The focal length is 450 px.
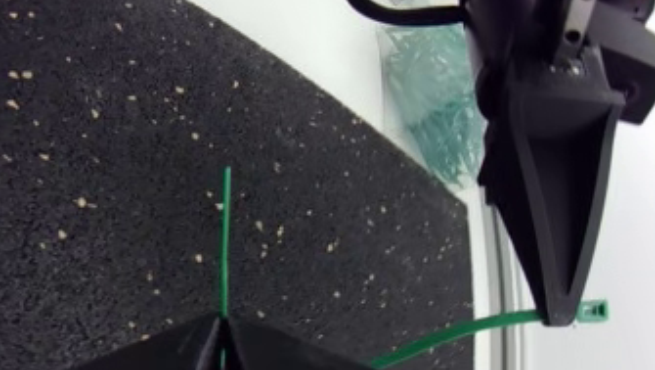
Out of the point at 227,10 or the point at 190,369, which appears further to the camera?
the point at 227,10

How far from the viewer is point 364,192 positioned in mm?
402

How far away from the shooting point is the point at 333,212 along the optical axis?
1.180 feet

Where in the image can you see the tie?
(464,329)

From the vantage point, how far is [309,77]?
432 mm

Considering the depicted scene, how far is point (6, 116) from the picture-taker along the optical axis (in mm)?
192

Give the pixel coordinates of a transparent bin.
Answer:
(433,87)

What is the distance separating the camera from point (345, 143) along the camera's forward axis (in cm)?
40.8

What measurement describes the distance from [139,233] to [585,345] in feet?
1.776

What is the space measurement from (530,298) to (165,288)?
528 mm

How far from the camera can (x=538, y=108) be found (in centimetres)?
14.4

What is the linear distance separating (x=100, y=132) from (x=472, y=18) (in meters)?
0.211

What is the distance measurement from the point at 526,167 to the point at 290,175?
216mm

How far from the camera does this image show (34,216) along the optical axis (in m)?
0.187

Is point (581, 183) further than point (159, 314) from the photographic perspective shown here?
No

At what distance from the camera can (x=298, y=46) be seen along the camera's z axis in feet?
1.441

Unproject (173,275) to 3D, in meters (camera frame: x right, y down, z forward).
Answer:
(-0.086, 0.051, 0.236)

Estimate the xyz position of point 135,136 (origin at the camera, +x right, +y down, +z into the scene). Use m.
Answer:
(-0.115, -0.031, 0.250)

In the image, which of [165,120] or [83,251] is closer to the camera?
[83,251]
